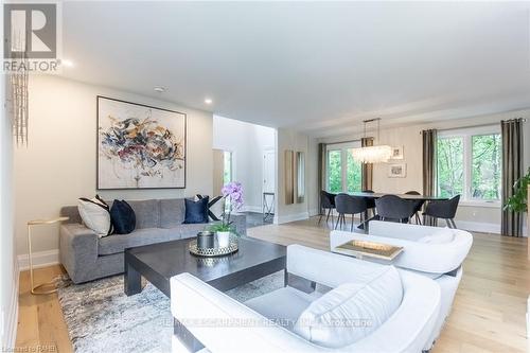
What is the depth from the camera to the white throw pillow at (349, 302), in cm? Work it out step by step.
Opposite edges: (294, 331), (401, 278)
True size across the view ≈ 35.4 cm
Size in the image = √((401 - 294)² + (331 - 278)²) = 119 px
Focal length ≈ 260 px
Depth = focal length · true size / size in the image = 260 · 35.4 / 119 = 77.3 cm
